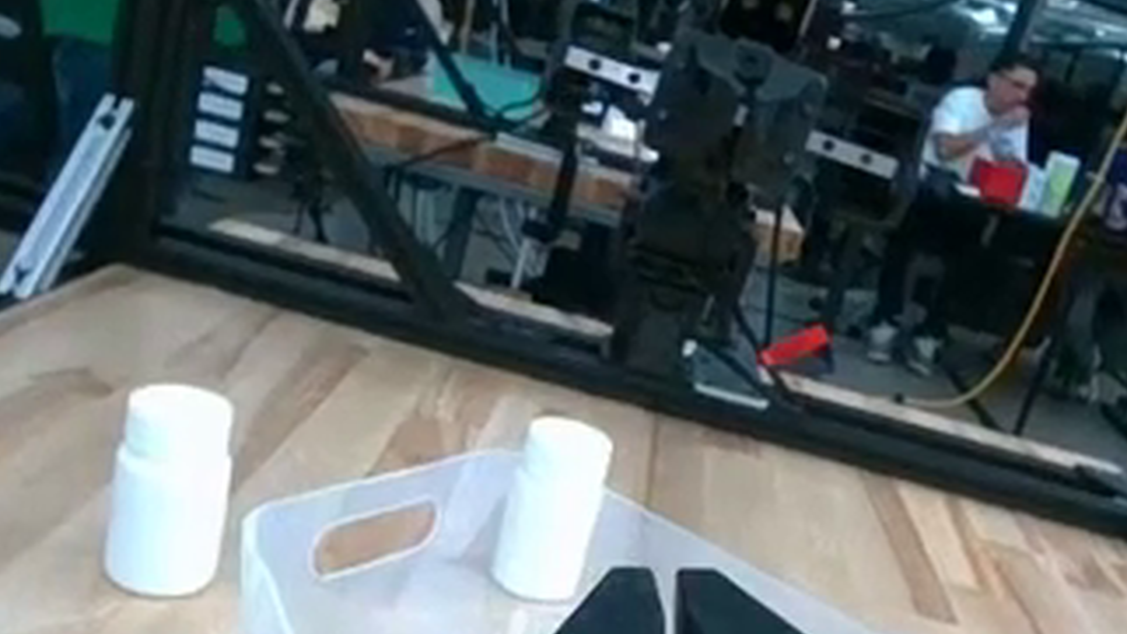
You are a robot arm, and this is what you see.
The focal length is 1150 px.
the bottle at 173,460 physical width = 4 centimeters
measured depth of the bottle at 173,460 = 41 centimeters
